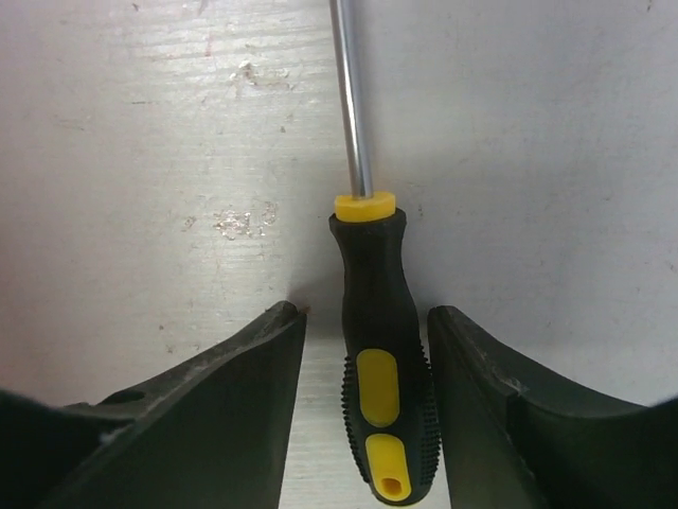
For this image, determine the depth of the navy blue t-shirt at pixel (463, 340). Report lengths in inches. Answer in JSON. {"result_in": null}
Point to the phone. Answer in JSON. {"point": null}
Where in the image can you see a screwdriver? Answer in JSON. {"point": [381, 396]}
